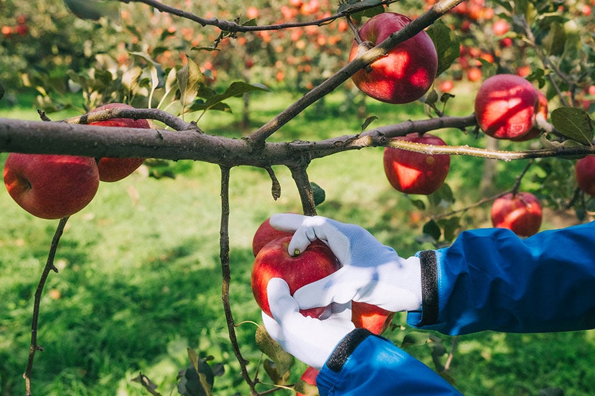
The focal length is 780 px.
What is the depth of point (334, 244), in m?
0.811
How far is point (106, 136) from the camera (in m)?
0.596
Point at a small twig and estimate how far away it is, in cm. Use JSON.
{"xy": [135, 115], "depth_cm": 70.4}
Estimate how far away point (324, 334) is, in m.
0.764
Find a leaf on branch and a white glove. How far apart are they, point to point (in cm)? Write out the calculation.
Leaf on branch: pixel (227, 94), depth ~ 83.6 cm
White glove: pixel (357, 266), depth ~ 81.5 cm
Gap across the image ~ 23.1 cm
Depth gap = 83.6 - 81.5 = 2.1 cm
Total distance = sqrt(gap across the image**2 + depth gap**2) = sqrt(23.1**2 + 2.1**2) = 23.2 cm
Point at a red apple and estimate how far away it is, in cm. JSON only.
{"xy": [51, 183], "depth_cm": 72.8}
